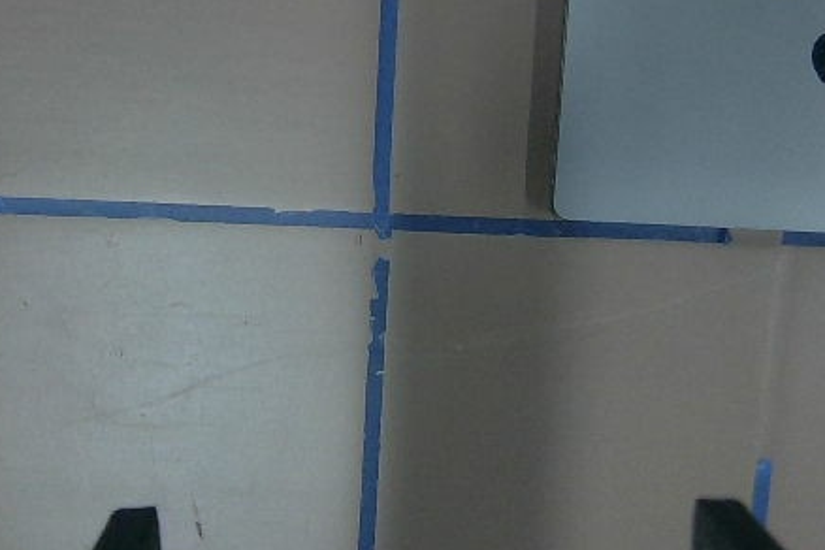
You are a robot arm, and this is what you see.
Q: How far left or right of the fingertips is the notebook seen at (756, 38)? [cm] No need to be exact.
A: 21 cm to the right.
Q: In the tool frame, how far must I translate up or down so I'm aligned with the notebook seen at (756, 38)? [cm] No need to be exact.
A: 12 cm up.
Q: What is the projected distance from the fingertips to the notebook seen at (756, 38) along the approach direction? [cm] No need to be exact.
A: 36 cm.
